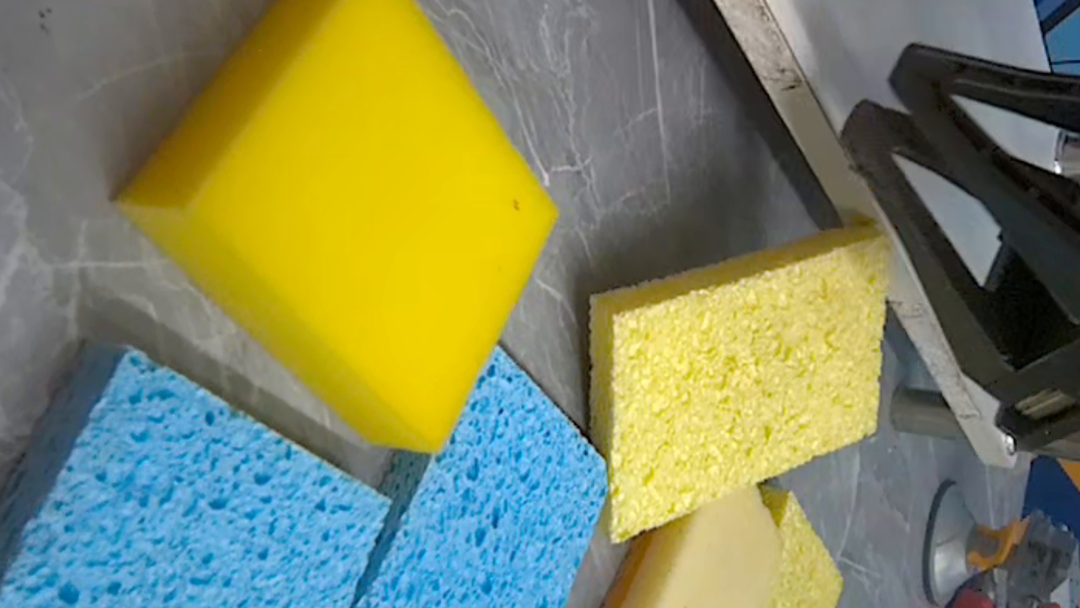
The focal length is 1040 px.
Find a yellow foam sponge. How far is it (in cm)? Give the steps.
Location: (342, 197)
Opposite edges: (226, 62), (506, 320)
Apparent size = sqrt((506 - 226)^2 + (320 - 62)^2) = 381 px
Physical size ≈ 8.5 cm
Depth = focal length * physical size / apparent size = 1040 * 8.5 / 381 = 23.2 cm
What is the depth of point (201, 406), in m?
0.205
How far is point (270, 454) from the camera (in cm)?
21.9
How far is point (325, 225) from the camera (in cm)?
21.4
